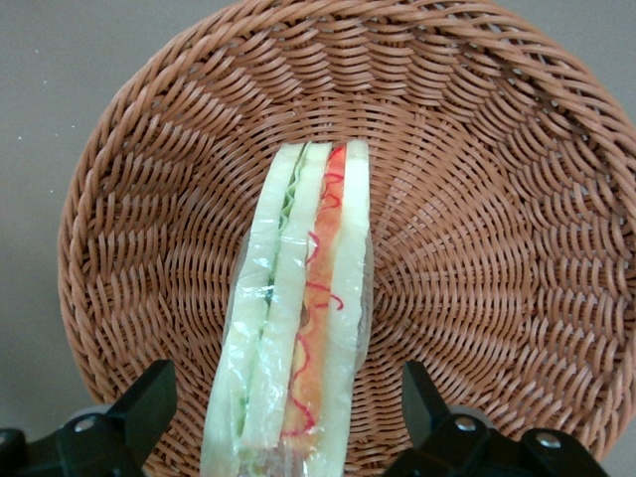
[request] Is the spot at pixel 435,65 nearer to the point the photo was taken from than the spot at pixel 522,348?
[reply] yes
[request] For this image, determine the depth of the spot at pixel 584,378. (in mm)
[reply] 195 millimeters
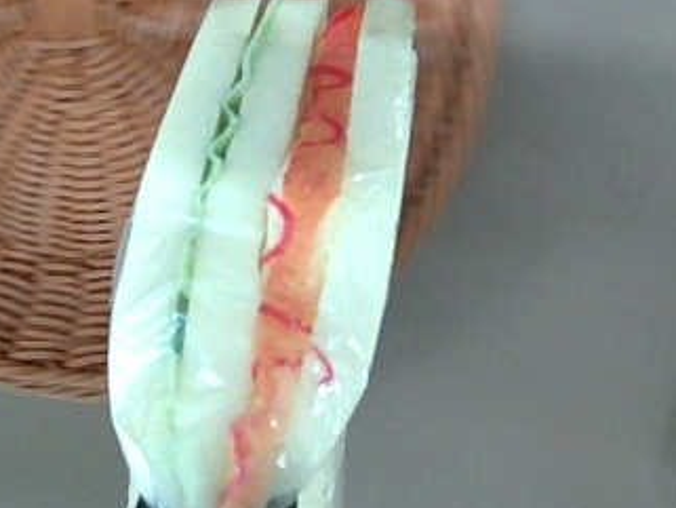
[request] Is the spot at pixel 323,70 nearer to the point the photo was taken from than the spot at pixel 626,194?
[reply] yes
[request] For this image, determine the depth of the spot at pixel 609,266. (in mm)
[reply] 333 millimeters
